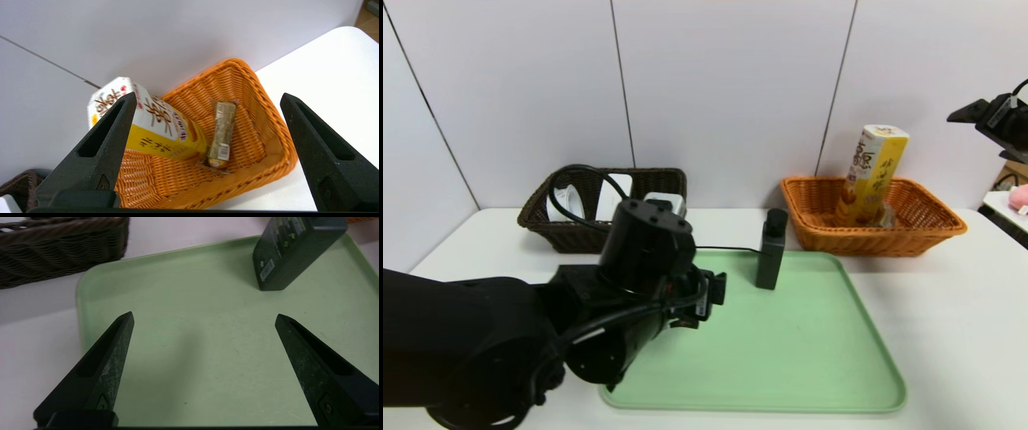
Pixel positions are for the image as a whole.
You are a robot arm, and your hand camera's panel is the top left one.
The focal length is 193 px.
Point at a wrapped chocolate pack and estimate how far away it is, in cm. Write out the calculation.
Position in the image: (221, 135)
Edges: (212, 170), (220, 101)
Apparent size = sqrt((220 - 212)^2 + (170 - 101)^2) = 69 px
True size ≈ 11.6 cm
Distance = focal length * true size / apparent size = 193 * 11.6 / 69 = 32.4 cm
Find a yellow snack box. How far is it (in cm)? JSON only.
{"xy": [159, 130], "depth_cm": 21.2}
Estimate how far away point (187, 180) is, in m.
0.352
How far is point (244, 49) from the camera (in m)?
0.330
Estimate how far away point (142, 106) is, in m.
0.194
